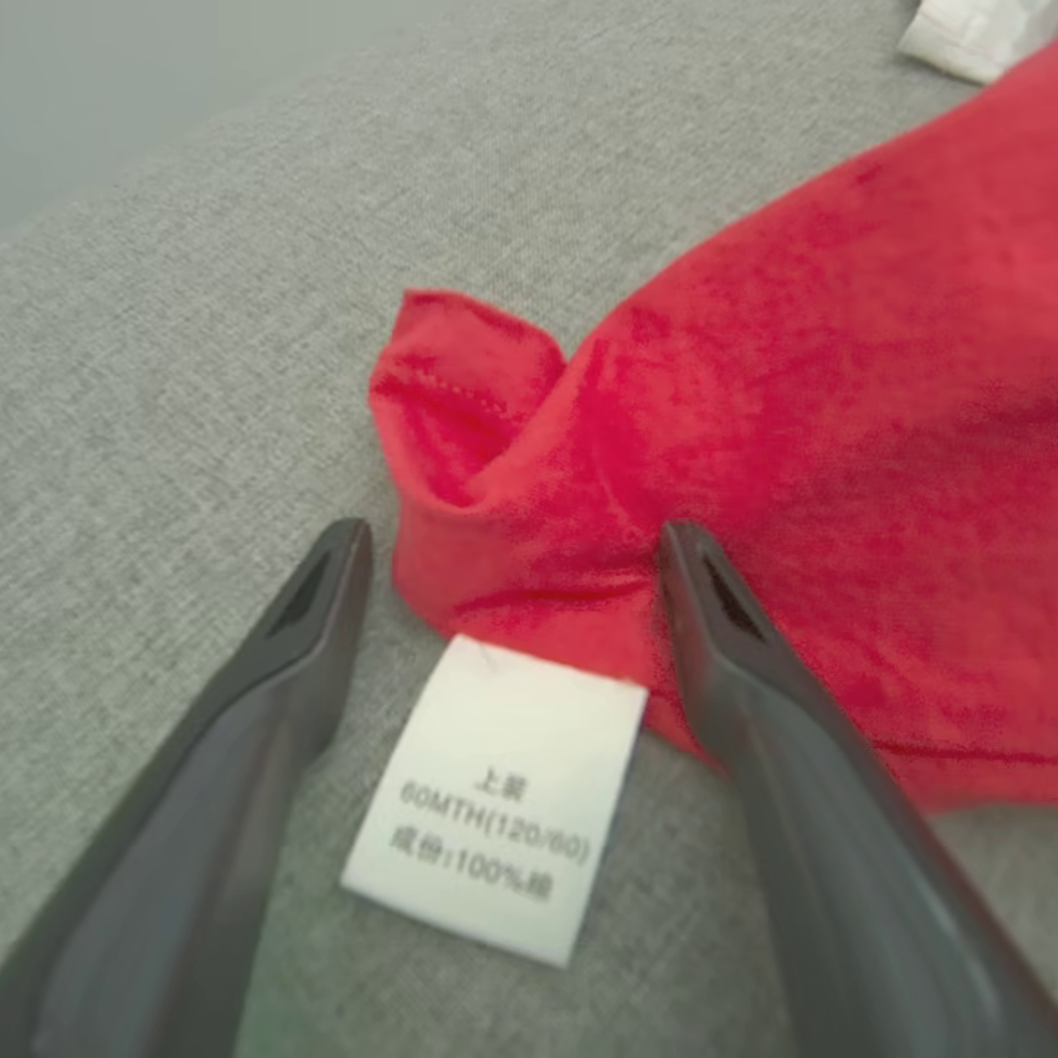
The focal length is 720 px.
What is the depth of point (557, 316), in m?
0.136
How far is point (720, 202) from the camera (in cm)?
15.3
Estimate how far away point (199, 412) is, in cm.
12.9
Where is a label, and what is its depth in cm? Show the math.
Pixel: (492, 800)
Opposite edges: (451, 931), (538, 658)
Apparent size = √((538 - 451)² + (931 - 658)²) = 287 px
Physical size ≈ 3.3 cm
Distance from the camera = focal length · physical size / apparent size = 720 · 3.3 / 287 = 8.3 cm
